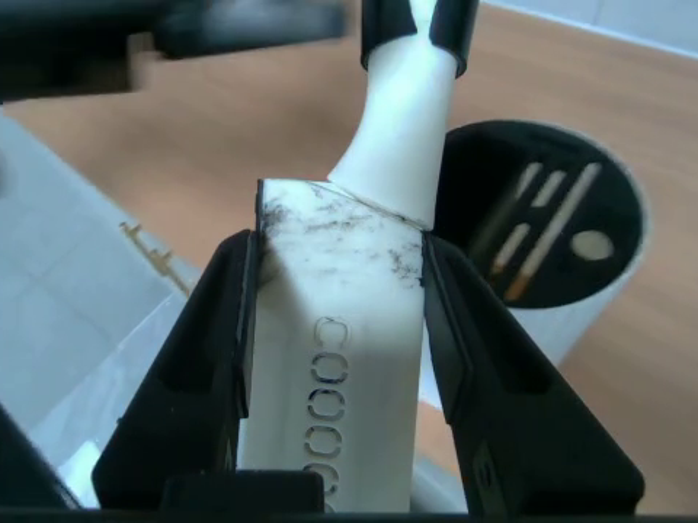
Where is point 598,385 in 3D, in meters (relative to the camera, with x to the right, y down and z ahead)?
(0.221, 0.111, 0.446)

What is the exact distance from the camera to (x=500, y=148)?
1.089 ft

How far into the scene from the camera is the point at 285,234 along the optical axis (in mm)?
135

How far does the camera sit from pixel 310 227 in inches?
5.35

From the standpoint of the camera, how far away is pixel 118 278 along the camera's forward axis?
1.22 meters

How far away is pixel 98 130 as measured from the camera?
750mm

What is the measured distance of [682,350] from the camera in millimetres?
458

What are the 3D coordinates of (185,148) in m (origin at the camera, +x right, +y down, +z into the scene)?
(-0.246, -0.169, 0.693)

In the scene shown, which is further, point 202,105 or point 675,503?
point 202,105

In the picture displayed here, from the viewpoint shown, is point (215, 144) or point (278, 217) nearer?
point (278, 217)

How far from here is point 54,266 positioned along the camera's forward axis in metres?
1.07

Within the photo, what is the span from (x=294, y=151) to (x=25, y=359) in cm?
97.8

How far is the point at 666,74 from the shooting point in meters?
0.66

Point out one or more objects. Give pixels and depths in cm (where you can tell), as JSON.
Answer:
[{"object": "white cylindrical utensil holder", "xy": [551, 218], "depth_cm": 30.7}, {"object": "white spatula", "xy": [335, 334]}]

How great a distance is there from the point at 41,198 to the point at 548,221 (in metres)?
1.03

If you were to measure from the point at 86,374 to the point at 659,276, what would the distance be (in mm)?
1374

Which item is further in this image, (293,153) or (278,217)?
(293,153)

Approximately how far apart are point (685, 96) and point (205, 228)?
2.060ft
